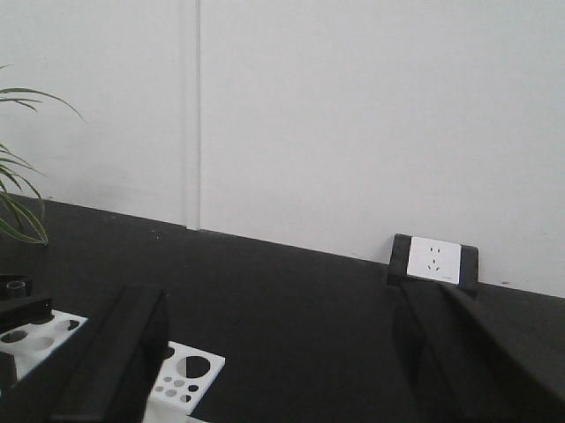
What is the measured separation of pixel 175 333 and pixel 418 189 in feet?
1.63

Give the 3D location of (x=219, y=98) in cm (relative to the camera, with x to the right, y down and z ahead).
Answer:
(-12.6, -20.5, 88.6)

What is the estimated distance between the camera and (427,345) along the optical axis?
0.09 m

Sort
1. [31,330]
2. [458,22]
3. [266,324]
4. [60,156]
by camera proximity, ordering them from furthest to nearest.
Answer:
[60,156] → [458,22] → [266,324] → [31,330]

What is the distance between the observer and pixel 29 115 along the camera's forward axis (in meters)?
1.05

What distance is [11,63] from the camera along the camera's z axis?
102.4cm

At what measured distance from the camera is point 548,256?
774 mm

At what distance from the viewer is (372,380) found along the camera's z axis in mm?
552

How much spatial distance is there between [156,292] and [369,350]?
1.827ft

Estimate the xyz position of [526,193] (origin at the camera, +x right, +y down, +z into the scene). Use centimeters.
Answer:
(42.2, -1.0, 75.7)

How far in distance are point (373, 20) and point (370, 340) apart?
0.53m

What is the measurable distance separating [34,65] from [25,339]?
0.79 meters

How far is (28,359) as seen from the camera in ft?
1.35

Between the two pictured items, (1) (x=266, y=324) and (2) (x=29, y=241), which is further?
(2) (x=29, y=241)

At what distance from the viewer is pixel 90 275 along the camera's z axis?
75.0cm

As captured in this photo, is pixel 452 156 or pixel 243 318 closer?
pixel 243 318

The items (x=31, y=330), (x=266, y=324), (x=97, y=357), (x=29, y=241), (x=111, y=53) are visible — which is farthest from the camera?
(x=111, y=53)

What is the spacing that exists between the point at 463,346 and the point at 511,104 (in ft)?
2.46

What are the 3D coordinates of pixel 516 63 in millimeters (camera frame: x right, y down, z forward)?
(380, -219, 709)

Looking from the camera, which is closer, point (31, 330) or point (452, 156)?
point (31, 330)

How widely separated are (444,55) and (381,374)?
0.52m

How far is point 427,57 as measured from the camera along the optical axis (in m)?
0.75

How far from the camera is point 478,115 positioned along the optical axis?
746 mm
